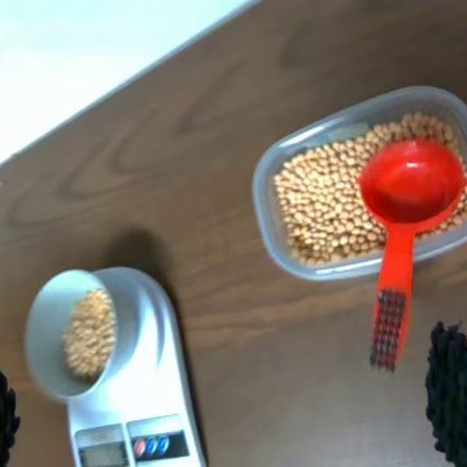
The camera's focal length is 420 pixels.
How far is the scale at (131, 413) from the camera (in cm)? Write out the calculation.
Physical size ~ 13.6 cm
Edges: (43, 387), (182, 359)
Size in the image = sqrt((182 - 43)**2 + (387 - 359)**2) = 142 px
Distance = focal length * physical size / size in the image = 420 * 13.6 / 142 = 40.2 cm
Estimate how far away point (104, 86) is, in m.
0.550
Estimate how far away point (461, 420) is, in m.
0.081
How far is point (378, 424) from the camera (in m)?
0.330
